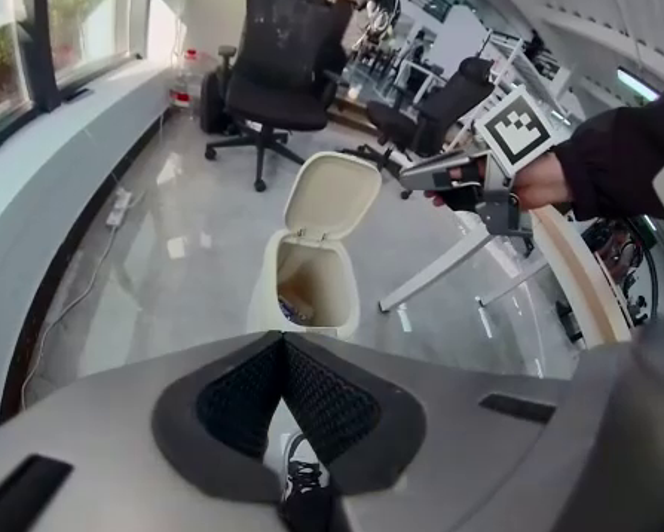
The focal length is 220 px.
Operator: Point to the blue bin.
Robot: I can't find the blue bin in this picture.
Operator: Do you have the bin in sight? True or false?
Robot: True.
